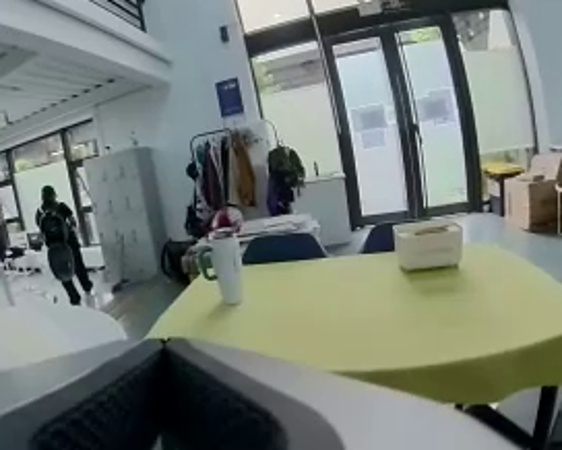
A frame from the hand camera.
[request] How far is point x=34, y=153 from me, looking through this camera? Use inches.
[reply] about 170 inches
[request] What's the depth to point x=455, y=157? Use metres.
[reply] about 3.99 metres
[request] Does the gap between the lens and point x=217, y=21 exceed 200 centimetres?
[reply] yes
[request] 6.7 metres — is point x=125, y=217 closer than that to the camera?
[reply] yes
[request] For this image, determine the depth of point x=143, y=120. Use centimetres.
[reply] about 389 centimetres
